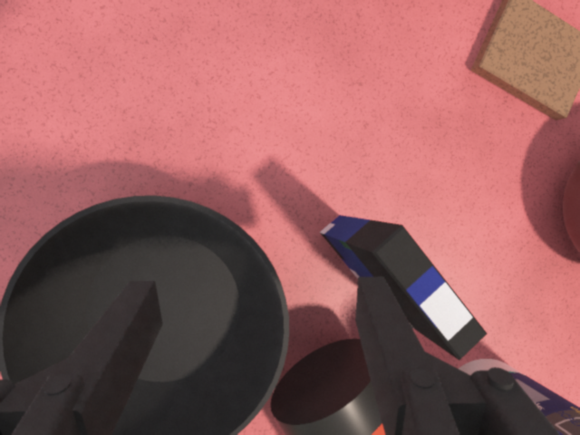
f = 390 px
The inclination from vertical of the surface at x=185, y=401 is 38 degrees.
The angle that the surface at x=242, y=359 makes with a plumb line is 36 degrees.
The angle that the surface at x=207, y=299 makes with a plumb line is 90 degrees.
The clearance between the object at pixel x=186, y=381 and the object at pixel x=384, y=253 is 0.028 m.
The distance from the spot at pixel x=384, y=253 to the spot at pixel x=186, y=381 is 0.109 m.
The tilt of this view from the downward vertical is 10 degrees.
